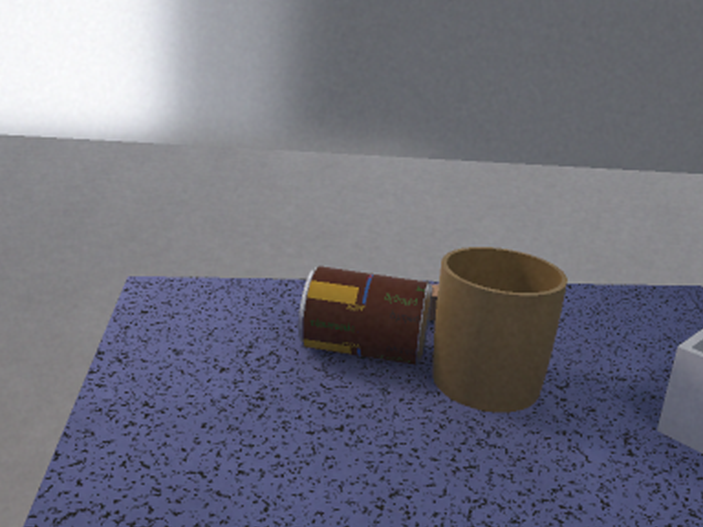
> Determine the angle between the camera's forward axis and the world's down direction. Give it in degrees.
68
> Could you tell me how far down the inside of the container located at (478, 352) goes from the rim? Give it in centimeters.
10
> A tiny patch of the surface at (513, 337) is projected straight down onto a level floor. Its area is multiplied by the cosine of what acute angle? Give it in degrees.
88
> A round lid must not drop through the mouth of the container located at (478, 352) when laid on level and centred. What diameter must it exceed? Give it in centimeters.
10
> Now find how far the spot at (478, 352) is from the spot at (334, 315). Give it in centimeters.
13
